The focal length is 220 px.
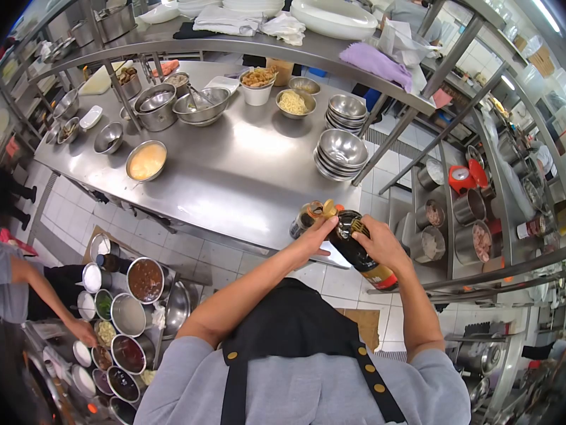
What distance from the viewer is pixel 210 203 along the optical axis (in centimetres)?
71.7

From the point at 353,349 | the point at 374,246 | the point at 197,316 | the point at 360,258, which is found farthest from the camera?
the point at 360,258

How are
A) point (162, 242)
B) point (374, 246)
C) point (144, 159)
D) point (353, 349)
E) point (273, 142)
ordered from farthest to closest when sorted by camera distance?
1. point (162, 242)
2. point (273, 142)
3. point (144, 159)
4. point (374, 246)
5. point (353, 349)

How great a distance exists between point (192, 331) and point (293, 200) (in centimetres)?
54.8

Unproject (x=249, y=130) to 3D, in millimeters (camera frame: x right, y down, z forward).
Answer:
(-145, -354, 882)

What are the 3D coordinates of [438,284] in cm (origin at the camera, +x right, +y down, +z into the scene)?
(105.1, 49.5, 113.7)

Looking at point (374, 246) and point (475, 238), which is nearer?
point (374, 246)

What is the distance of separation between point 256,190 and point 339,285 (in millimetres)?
1125

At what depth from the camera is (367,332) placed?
1.453 meters

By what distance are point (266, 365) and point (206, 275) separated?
138.1 cm

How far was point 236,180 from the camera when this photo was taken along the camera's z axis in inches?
30.04

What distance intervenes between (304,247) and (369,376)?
0.284 meters

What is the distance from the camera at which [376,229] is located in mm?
410

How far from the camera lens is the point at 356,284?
1.541m

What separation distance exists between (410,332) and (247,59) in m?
1.532

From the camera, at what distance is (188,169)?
0.781 meters

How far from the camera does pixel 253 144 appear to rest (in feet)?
2.769

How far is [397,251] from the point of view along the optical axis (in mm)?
381

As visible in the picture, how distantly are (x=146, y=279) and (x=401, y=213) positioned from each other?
169.5 centimetres

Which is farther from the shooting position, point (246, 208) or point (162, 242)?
point (162, 242)

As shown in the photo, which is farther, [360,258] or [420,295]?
[360,258]

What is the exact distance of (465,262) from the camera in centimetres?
72.9

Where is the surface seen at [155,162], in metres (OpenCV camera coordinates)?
(-0.465, -0.179, 0.677)
